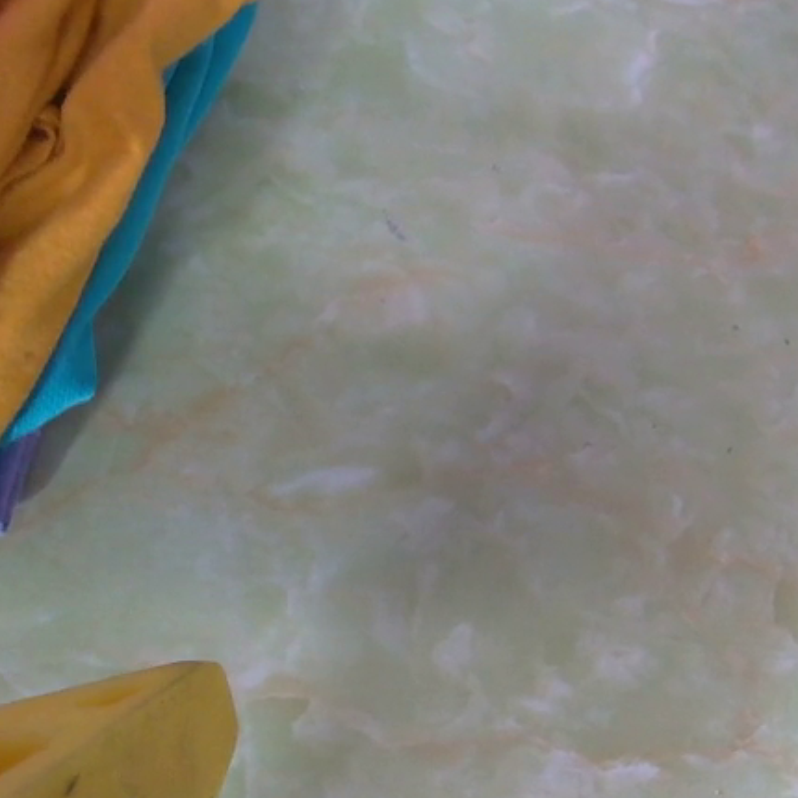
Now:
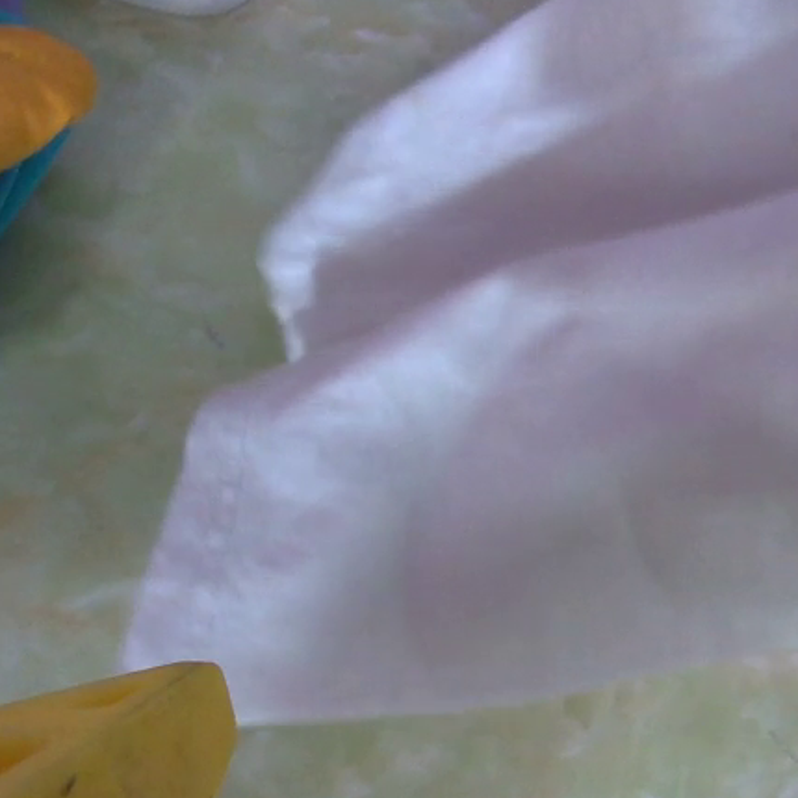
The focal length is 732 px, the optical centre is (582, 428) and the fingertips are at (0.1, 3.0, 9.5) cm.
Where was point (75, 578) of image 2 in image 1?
[278, 465]
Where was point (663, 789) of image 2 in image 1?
out of view
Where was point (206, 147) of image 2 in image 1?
[378, 41]
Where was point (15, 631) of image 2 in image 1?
[231, 514]
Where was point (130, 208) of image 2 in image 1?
[310, 106]
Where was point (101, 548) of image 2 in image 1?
[301, 434]
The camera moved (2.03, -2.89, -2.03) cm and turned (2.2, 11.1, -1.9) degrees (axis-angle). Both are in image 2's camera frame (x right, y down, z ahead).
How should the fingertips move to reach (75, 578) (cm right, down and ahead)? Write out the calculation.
Same point in image 1: (278, 465)
Lens distortion: small
Corrected for the turn = (278, 465) rotated by (-2.2, -11.1, 1.9) degrees = (92, 485)
Shift in y = 485 − 578 = -93 px
Pixels from centre = 485 − 428 = 57 px
Depth = (focal length × move down − pixels from centre × move ahead) / shift = (732 × (-2.89) − 57 × (-2.03)) / (-93) = (-2115.48 − (-115.71)) / (-93) = -1999.77 / (-93) = 21.5 cm
Right of the camera ≈ -15.1 cm
Down from the camera ≈ 4.5 cm
Offset = (right, down, depth) − fingertips = (-15.1, 4.5, 21.5) − (0.1, 3.0, 9.5) = (-15.2, 1.5, 12.0) cm
Would the fingertips close on that exact spot? no
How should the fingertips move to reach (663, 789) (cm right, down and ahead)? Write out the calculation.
Same point in image 1: out of view, so can't triangulate
Depth ≈ 27.1 cm
Right of the camera = (x − centre x) × depth / focal length = (663 − 582) × 27.1 / 732 = 3.0 cm
Down from the camera = (y − centre y) × depth / focal length = (789 − 428) × 27.1 / 732 = 13.4 cm
Offset = (right, down, depth) − fingertips = (3.0, 13.4, 27.1) − (0.1, 3.0, 9.5) = (2.9, 10.4, 17.6) cm
Would the fingertips close on that exact spot? no
